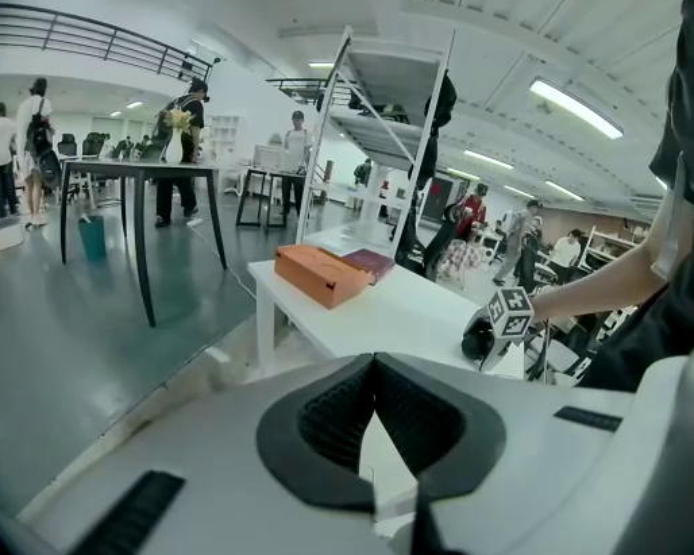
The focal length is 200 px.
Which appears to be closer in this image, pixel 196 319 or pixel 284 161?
pixel 196 319

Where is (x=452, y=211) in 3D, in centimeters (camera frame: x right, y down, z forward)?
(91.0, -56.4, 155.5)

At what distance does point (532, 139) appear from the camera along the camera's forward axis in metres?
2.248

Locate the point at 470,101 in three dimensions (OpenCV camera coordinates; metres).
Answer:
(1.989, -2.876, 2.277)

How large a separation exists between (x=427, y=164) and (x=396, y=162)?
1317 millimetres

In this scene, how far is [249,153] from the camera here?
4.264m

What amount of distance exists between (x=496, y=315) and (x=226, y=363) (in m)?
1.158

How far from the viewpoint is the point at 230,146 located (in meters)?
4.186

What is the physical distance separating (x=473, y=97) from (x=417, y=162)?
9.797ft

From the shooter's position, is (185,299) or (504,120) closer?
(185,299)

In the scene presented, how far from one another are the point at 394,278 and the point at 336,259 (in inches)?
10.52

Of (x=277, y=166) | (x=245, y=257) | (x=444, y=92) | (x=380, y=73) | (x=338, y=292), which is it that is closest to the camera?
(x=338, y=292)

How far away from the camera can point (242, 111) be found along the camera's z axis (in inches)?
150.84

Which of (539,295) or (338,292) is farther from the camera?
(338,292)

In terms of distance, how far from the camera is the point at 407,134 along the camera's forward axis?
95.5cm

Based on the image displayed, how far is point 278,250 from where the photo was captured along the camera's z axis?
613mm

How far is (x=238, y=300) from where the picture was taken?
121.7cm

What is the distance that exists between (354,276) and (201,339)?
0.856 m

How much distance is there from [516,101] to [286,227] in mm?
3890

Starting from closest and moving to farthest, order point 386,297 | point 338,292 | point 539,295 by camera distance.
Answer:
1. point 539,295
2. point 338,292
3. point 386,297

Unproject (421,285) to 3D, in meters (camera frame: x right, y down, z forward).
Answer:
(0.304, 0.036, 0.796)

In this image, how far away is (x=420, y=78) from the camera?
90.6cm

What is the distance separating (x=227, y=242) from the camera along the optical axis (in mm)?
1962
